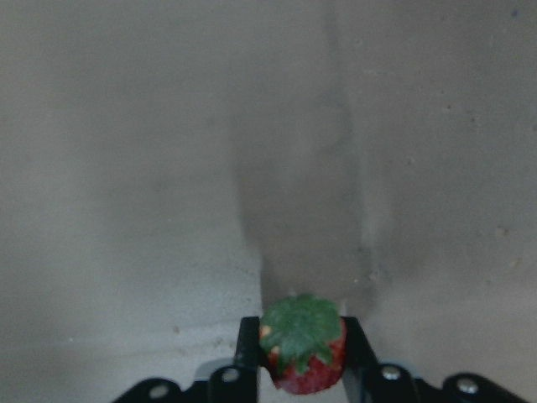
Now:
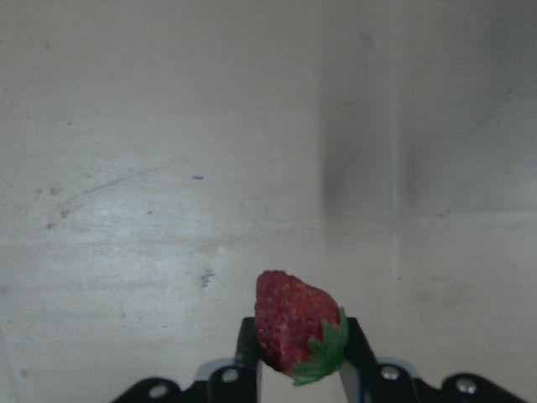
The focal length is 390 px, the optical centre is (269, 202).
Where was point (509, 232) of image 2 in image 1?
out of view
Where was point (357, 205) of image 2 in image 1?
out of view
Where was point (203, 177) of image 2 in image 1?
out of view
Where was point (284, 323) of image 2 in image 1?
moved
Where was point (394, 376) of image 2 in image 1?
on the gripper
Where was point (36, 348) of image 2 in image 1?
out of view
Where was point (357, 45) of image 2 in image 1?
out of view
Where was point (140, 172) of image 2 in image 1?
out of view
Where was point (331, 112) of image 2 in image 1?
out of view
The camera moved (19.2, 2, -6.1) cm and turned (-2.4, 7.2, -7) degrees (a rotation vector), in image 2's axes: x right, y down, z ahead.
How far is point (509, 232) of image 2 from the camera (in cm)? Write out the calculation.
In image 1: out of view, so can't triangulate
Estimated depth ≈ 22.5 cm
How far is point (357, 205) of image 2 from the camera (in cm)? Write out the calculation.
In image 1: out of view, so can't triangulate
Estimated depth ≈ 22.2 cm
